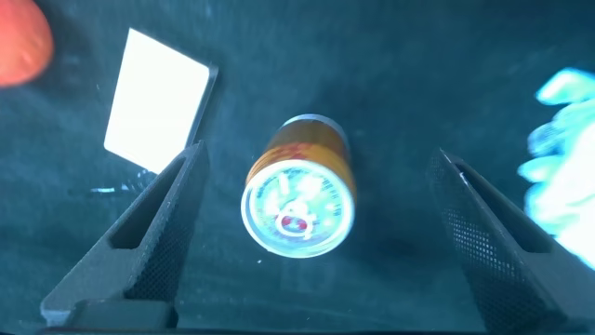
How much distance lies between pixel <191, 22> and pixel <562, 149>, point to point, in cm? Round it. 26 cm
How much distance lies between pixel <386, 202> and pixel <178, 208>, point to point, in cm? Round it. 19 cm
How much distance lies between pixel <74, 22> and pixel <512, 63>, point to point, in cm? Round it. 31 cm
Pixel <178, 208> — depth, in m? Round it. 0.09 m
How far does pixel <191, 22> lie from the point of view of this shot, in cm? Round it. 21 cm
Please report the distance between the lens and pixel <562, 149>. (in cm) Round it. 19 cm
